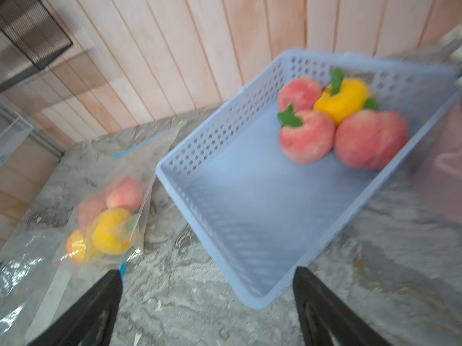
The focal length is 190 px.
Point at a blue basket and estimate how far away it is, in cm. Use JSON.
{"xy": [265, 209], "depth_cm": 30.6}
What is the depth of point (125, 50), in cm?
45.5
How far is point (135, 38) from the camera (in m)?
0.434
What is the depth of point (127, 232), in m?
0.326
